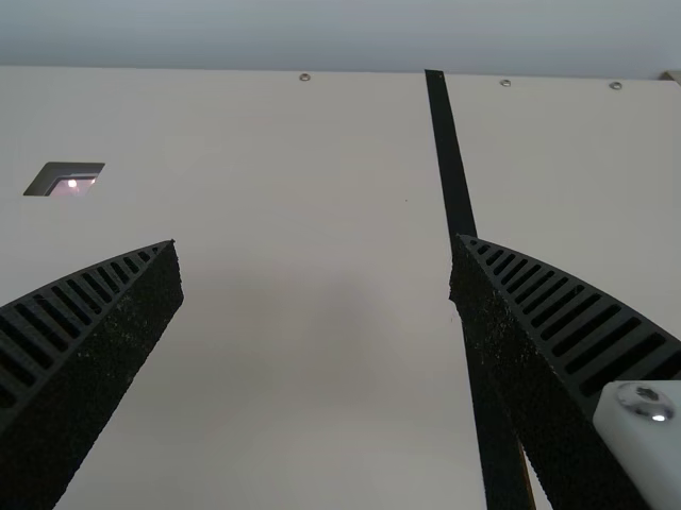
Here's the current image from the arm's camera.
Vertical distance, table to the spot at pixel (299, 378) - 0.0 cm
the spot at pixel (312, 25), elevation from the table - 4.0 cm
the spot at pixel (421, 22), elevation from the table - 4.6 cm
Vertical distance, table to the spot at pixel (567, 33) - 3.9 cm
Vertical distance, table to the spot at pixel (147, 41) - 1.7 cm
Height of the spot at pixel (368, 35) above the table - 2.8 cm
